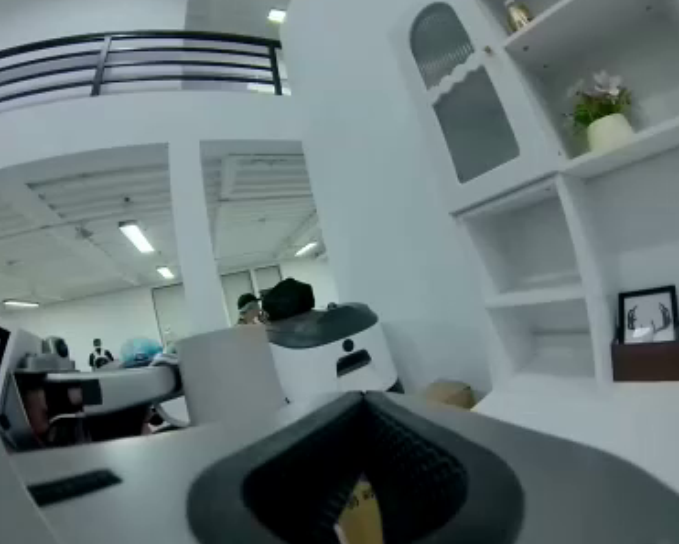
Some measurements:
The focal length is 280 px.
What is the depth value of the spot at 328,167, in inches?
Approx. 69.0 inches
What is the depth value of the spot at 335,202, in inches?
Approx. 68.7 inches
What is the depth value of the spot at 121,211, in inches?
Approx. 107.4 inches
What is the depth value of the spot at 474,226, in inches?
Approx. 26.9 inches
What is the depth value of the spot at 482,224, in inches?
Approx. 27.6 inches
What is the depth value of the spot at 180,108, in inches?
Approx. 66.3 inches
